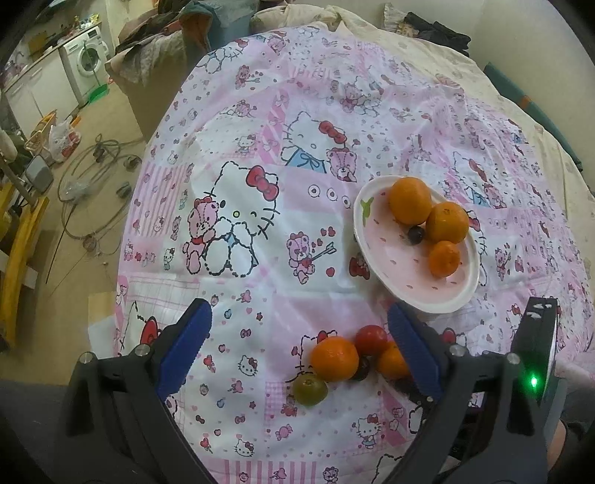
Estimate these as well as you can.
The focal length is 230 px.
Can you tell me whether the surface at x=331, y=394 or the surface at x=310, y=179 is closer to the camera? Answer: surface at x=331, y=394
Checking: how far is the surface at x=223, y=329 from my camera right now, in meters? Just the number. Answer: 0.179
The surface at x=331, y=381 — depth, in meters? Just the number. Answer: 0.167
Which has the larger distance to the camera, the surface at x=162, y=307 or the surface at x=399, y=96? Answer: surface at x=399, y=96
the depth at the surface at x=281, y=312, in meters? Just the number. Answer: 0.201
